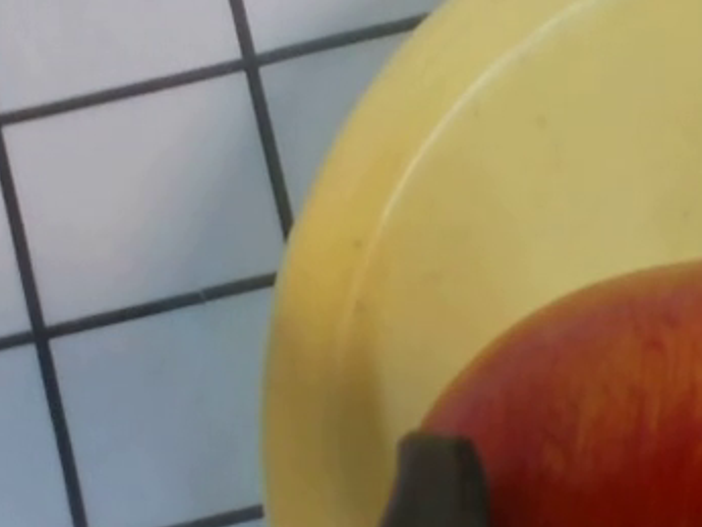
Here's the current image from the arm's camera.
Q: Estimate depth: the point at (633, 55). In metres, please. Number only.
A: 0.225
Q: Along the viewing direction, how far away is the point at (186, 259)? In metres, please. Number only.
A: 0.231
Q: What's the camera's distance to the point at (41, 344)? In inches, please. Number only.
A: 9.1
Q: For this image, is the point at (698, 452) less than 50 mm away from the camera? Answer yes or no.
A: No
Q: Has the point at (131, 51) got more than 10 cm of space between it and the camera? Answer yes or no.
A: Yes
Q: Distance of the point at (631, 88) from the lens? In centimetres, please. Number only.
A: 22.5
